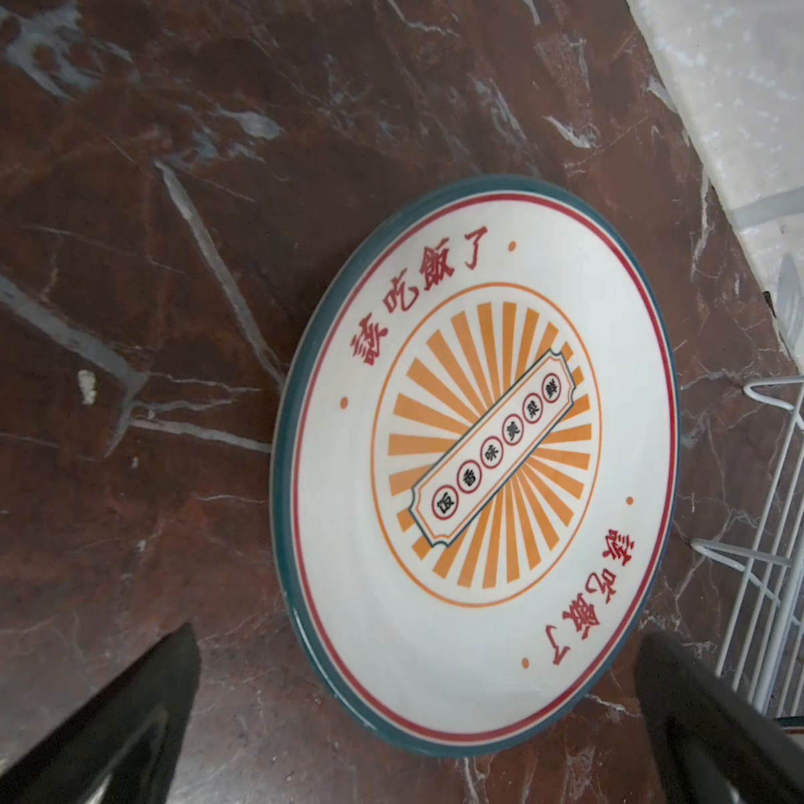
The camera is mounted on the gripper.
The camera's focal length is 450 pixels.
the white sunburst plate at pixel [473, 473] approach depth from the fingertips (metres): 0.088
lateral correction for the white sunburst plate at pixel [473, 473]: right
